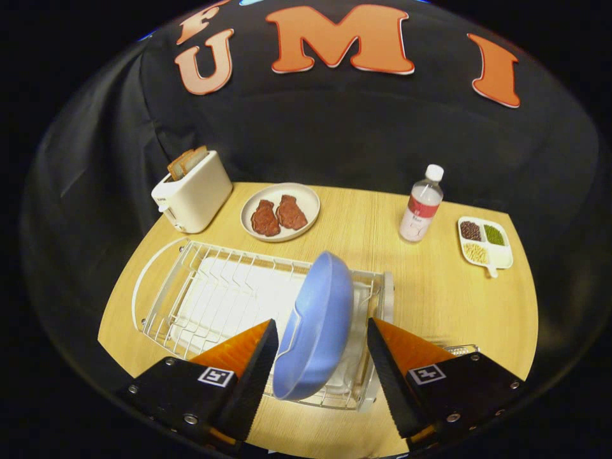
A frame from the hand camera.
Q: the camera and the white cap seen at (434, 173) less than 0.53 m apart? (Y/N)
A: Y
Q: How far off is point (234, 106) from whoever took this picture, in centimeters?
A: Somewhere near 48.8 cm.
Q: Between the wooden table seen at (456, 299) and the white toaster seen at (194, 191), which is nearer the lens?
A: The closer one is the wooden table.
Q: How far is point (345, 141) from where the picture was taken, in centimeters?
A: 49.5 cm or so.
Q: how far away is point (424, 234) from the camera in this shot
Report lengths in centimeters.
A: About 37.4 cm from the camera.
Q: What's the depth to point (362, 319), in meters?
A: 0.299 m.
